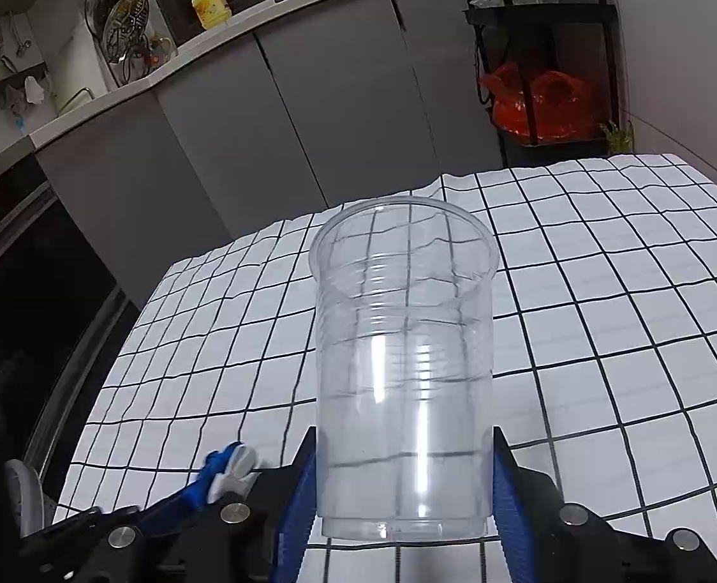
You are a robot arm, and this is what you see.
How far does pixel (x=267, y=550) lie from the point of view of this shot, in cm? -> 6.3 cm.
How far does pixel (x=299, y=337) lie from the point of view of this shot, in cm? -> 29.8 cm.
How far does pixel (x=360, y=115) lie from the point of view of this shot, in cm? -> 99.4 cm.
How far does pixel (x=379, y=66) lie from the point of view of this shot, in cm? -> 90.0 cm.
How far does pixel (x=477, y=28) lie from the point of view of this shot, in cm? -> 77.1 cm.
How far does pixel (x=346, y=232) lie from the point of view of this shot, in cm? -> 12.1 cm.
